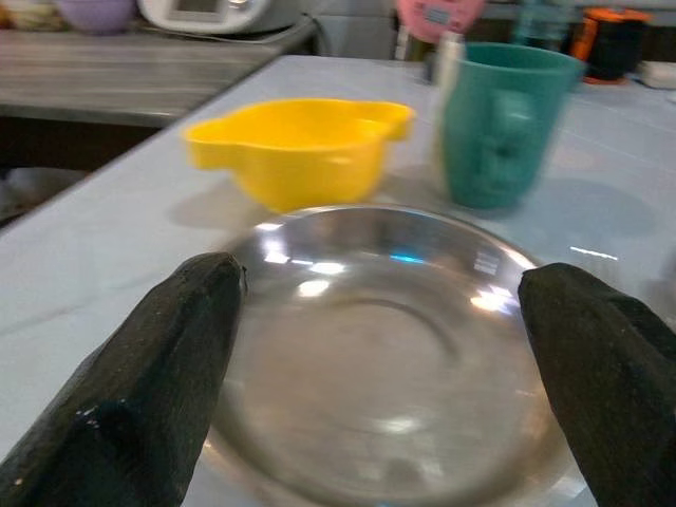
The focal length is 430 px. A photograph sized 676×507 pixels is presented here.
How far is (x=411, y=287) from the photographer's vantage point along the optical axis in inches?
8.58

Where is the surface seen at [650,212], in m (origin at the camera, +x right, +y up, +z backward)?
(0.227, 0.025, -0.311)

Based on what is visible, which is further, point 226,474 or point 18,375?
point 18,375

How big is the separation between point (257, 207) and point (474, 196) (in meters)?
0.142

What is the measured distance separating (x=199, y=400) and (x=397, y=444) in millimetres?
103

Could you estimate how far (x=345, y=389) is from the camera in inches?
6.82

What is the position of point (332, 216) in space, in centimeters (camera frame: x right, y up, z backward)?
(-0.4, 1.7, -22.6)

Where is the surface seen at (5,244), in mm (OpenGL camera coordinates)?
(-190, 2, -242)

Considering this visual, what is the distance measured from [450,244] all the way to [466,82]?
0.097m

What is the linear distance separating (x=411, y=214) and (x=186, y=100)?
1.154ft

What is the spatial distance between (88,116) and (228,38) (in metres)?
0.385

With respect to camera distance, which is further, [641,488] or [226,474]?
[226,474]

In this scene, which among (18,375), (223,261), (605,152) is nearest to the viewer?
(223,261)

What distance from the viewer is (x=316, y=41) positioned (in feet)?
3.418

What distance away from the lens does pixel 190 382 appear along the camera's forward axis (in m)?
0.068

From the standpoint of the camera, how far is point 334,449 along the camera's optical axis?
15.0 cm

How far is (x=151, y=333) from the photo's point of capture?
0.208ft

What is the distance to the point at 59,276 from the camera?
0.729 feet

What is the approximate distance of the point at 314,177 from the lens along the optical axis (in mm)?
237

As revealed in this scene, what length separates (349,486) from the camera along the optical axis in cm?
13.9

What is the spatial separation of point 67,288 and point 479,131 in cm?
23.8

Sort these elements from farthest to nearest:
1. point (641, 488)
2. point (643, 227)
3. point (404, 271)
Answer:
point (643, 227) > point (404, 271) > point (641, 488)

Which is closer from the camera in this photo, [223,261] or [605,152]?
[223,261]
